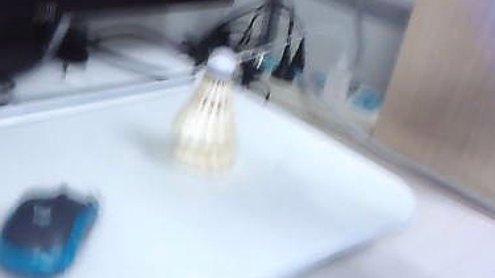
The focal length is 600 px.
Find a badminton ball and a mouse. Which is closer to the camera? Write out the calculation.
Badminton ball: at (204, 125), depth ≈ 55.2 cm
Mouse: at (42, 233), depth ≈ 39.9 cm
Depths: 39.9 < 55.2
Answer: mouse
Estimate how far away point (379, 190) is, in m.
0.591
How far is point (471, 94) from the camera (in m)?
0.685
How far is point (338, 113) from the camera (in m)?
0.831
